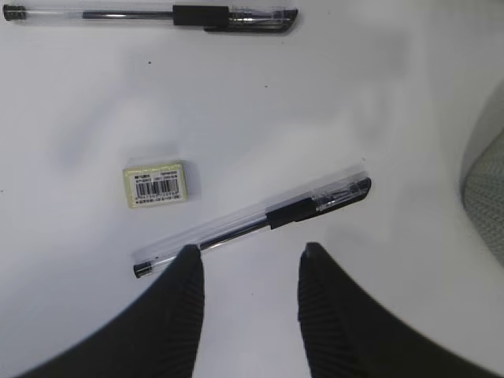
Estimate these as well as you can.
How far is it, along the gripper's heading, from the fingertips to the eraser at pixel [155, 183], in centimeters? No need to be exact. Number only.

9

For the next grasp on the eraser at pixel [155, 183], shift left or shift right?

left

